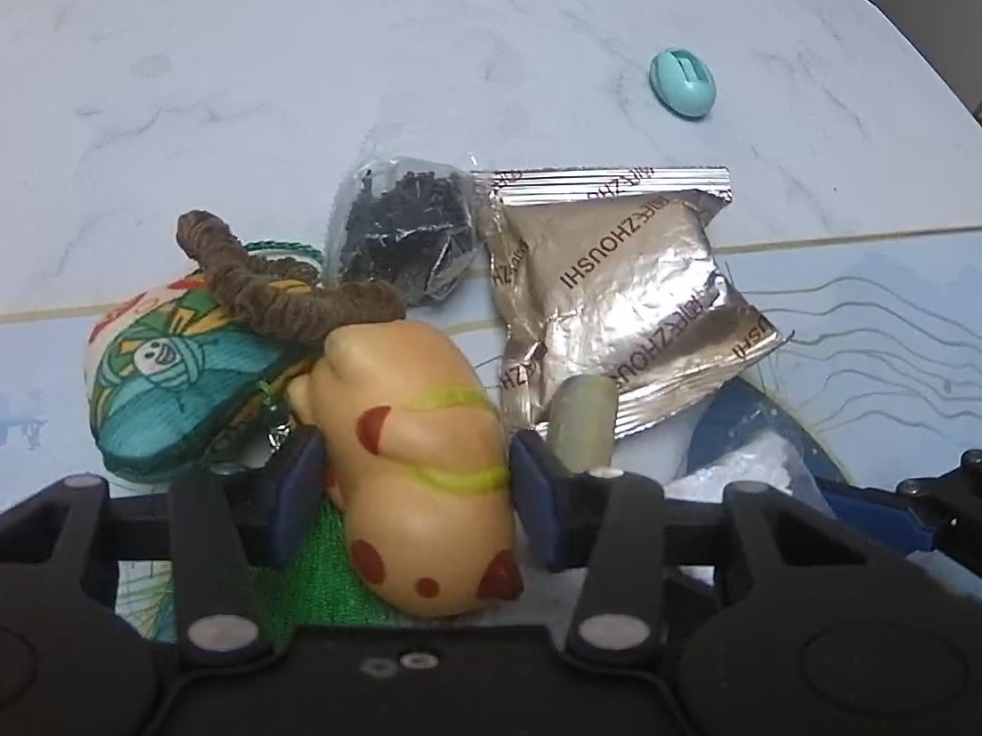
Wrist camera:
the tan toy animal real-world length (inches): 2.8
